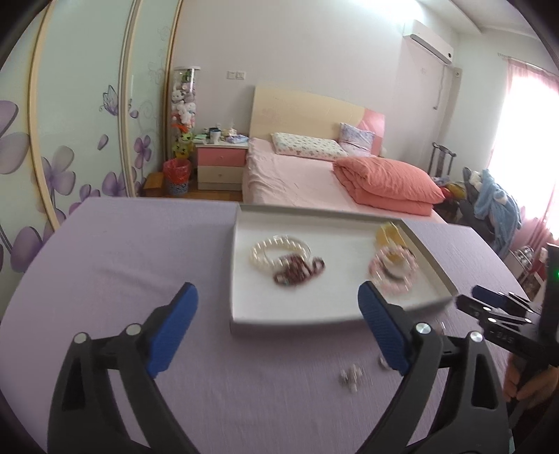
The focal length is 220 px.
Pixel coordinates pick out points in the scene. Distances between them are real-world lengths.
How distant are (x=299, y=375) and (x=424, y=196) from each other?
1.405 meters

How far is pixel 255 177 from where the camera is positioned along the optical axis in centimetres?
130.8

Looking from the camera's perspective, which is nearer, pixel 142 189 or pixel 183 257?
pixel 183 257

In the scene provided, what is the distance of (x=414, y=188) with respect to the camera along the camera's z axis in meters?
1.143

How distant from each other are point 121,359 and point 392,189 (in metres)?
1.327

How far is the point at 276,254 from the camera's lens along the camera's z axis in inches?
11.77

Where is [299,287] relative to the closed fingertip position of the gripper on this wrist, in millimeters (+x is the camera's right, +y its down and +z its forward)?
(26, 39, 129)

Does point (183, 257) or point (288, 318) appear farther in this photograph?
point (183, 257)

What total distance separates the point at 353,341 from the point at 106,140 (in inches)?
57.16

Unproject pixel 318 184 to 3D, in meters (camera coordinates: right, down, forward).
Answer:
(0.255, -0.277, 1.347)

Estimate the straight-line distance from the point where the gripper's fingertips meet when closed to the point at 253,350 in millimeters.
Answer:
103

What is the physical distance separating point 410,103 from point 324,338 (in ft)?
9.686

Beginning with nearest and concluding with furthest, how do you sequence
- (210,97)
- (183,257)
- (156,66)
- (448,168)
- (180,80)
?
(183,257) < (156,66) < (180,80) < (210,97) < (448,168)

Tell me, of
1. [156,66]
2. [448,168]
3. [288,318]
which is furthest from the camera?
[448,168]

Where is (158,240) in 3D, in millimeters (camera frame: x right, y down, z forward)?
(-179, 19, 283)

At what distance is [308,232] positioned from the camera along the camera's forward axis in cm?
35.4

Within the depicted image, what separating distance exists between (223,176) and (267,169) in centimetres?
64.2

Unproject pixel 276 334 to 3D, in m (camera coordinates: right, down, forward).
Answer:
(-0.002, 0.104, 0.191)

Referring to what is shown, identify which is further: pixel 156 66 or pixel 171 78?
pixel 171 78

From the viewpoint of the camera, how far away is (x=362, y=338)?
207 mm

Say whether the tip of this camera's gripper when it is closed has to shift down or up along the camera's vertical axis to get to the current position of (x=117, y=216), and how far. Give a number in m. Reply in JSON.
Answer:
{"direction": "up", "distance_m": 0.055}

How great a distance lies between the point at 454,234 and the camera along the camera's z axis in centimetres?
47.4

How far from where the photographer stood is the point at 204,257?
0.276 meters

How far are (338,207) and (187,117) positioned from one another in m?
1.557

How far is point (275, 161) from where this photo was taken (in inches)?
61.28

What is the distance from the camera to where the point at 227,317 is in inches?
8.22

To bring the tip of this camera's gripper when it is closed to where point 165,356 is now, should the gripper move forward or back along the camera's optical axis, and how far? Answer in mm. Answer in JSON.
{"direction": "back", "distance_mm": 67}
